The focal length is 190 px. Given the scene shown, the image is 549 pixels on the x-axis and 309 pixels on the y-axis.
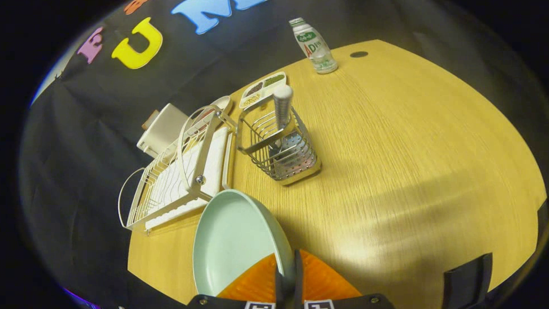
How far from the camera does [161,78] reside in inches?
25.66

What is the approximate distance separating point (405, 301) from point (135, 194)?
26.47 inches

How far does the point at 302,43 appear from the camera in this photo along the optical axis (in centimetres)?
34.0

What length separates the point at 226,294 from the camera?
6.9cm

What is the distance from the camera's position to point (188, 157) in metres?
0.484

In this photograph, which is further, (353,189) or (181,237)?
(181,237)

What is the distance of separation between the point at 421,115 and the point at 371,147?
0.103 metres

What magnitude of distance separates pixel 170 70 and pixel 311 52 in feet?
2.035

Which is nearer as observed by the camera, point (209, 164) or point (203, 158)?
point (203, 158)

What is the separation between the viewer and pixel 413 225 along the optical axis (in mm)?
129

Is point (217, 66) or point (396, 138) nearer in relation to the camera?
point (396, 138)

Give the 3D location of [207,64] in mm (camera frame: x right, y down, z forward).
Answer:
(-282, -438, 646)

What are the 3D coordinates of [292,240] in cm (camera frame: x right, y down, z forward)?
(1.9, 11.4, 19.2)

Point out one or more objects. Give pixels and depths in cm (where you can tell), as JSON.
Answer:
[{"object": "white box", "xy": [161, 129], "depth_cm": 54.0}, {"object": "small drink bottle", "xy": [315, 46], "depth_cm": 33.6}, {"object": "white wire dish rack", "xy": [178, 176]}, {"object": "flat compartment tray", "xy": [262, 89], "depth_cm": 48.4}, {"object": "wooden table", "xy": [405, 184], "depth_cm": 16.0}, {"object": "pale green plate", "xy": [232, 241], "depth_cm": 19.3}]

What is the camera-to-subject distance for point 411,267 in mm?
102

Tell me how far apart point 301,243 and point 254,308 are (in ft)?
0.467

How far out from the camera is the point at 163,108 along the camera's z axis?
0.584 meters

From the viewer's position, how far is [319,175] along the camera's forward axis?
0.233m
